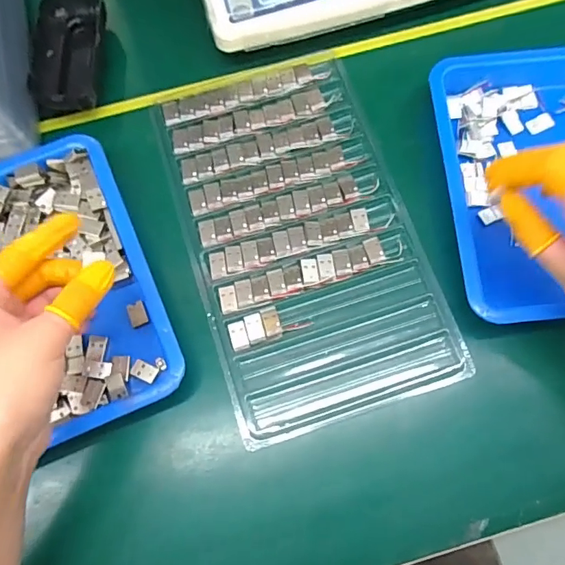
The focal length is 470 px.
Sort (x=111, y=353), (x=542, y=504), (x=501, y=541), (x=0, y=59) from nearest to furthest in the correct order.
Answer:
(x=542, y=504)
(x=111, y=353)
(x=0, y=59)
(x=501, y=541)

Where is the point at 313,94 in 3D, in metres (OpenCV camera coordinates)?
(0.026, -0.149, 0.399)

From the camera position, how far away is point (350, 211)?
1.174 ft

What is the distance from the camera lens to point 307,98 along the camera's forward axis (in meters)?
0.400

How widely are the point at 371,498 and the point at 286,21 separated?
0.366m

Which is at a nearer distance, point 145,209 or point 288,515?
point 288,515

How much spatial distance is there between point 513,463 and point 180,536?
229 millimetres

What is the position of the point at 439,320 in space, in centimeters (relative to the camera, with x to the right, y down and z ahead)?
(11.2, 2.8, 32.2)

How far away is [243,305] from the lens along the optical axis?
337mm

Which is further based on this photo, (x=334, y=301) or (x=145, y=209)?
(x=145, y=209)

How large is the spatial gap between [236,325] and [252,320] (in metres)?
0.012

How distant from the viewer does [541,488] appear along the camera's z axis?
0.280 meters

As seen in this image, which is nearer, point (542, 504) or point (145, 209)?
point (542, 504)

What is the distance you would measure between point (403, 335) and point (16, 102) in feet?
1.086

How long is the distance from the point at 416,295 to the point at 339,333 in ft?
0.204

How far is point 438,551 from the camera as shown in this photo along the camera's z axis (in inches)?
10.56

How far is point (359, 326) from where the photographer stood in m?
0.330

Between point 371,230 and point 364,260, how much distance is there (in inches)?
0.99

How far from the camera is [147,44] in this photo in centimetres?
45.7

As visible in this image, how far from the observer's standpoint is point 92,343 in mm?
335

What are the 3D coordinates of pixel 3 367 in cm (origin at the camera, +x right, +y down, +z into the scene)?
(-13.6, 4.3, 23.4)

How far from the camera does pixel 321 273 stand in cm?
33.9

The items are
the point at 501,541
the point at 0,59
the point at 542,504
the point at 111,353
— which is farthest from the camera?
the point at 501,541
